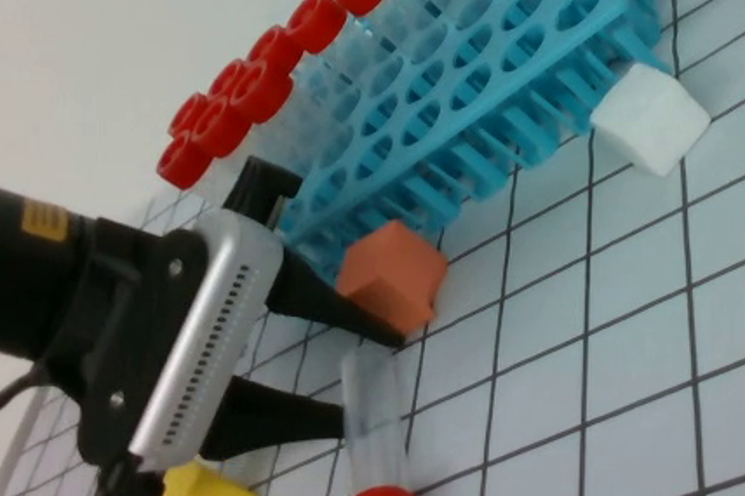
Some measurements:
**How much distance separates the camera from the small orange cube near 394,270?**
about 46.6 centimeters

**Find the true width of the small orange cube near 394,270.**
about 4.7 centimeters

